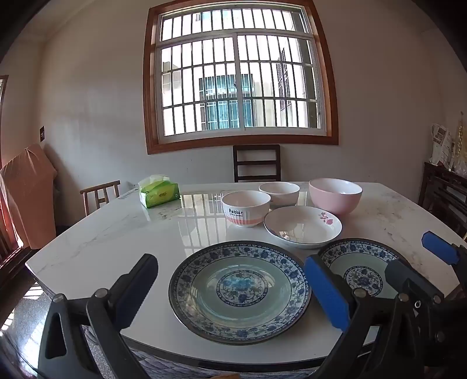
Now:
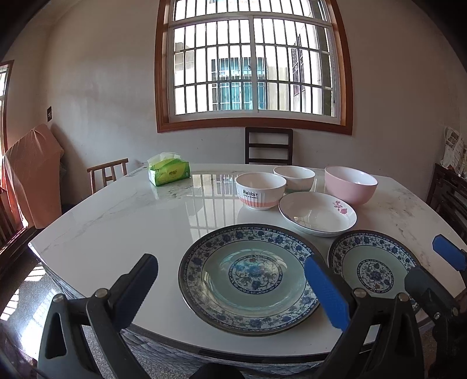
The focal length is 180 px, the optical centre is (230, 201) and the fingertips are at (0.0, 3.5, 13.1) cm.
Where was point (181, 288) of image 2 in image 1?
[172, 302]
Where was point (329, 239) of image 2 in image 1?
[313, 250]
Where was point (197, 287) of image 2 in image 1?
[186, 302]
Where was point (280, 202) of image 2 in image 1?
[266, 218]
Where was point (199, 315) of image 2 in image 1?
[188, 327]
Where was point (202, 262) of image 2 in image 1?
[191, 279]
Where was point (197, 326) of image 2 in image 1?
[187, 337]
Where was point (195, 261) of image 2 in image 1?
[184, 278]
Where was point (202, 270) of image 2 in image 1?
[191, 286]
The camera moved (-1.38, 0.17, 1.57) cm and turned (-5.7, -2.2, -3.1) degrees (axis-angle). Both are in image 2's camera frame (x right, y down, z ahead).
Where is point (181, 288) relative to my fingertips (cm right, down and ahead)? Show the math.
Match in image 1: (172, 302)
Lens distortion: too large to triangulate
Depth ≈ 17.2 cm
Right of the camera ≈ -5.2 cm
Down from the camera ≈ 9.3 cm
Offset = (right, down, depth) − fingertips = (-5.2, 9.3, 17.2) − (0.0, 3.5, 13.1) = (-5.2, 5.8, 4.1) cm
Would the fingertips close on that exact spot? no
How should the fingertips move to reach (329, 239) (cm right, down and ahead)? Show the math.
Match in image 1: (313, 250)
Lens distortion: too large to triangulate
Depth ≈ 26.8 cm
Right of the camera ≈ 16.8 cm
Down from the camera ≈ 6.4 cm
Offset = (right, down, depth) − fingertips = (16.8, 6.4, 26.8) − (0.0, 3.5, 13.1) = (16.8, 2.9, 13.7) cm
Would the fingertips close on that exact spot? no
